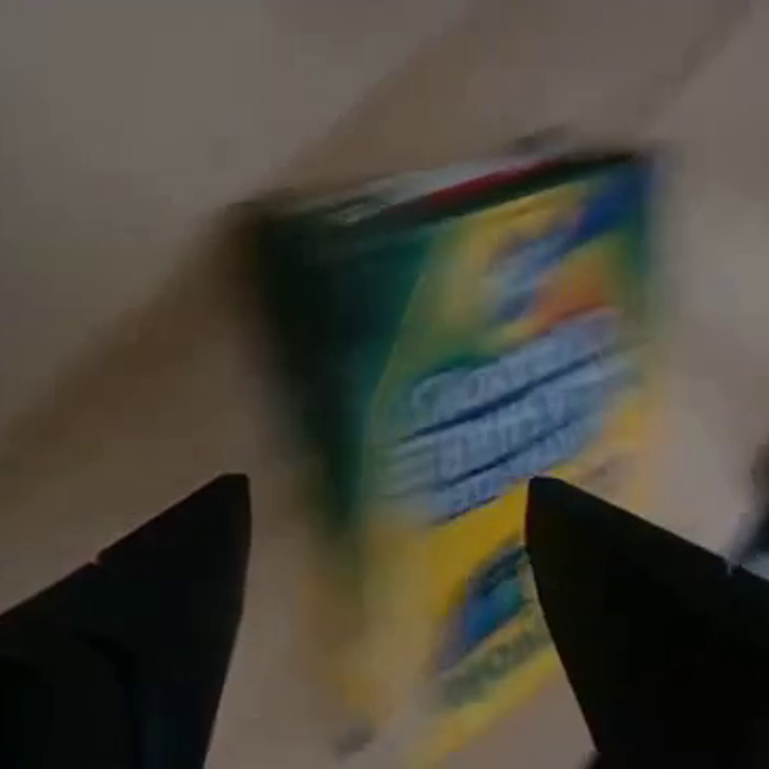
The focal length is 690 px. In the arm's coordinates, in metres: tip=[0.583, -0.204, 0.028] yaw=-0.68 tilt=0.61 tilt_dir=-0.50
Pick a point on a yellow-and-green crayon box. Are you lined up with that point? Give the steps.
Yellow-and-green crayon box: pixel (383, 289)
Spot straight below the gripper: (337, 479)
Offset right in the picture ≈ 0.006 m
Offset up in the picture ≈ 0.033 m
Picture right, in the arm's axes = (cos(yaw), sin(yaw)) = (cos(-0.68), sin(-0.68)) = (0.778, -0.629)
Picture up, in the arm's axes = (-sin(yaw), cos(yaw)) = (0.629, 0.778)
Move = offset right · picture right + offset up · picture up = 0.006 · (0.778, -0.629) + 0.033 · (0.629, 0.778) = (0.025, 0.022) m
Goal = tip + move = (0.583, -0.204) + (0.025, 0.022) = (0.608, -0.182) m
Distance to move = √(0.025² + 0.022²) = 0.033 m
Lined up (within 0.02 m)? 0.033 ≥ 0.02, so no
